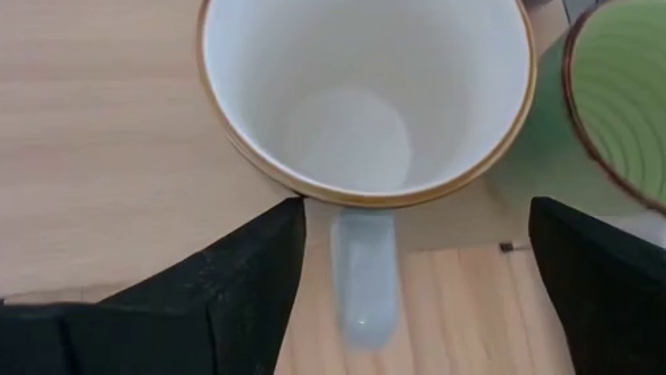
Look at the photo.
Measured at the fingertips, my distance to the green mug is 13 centimeters.
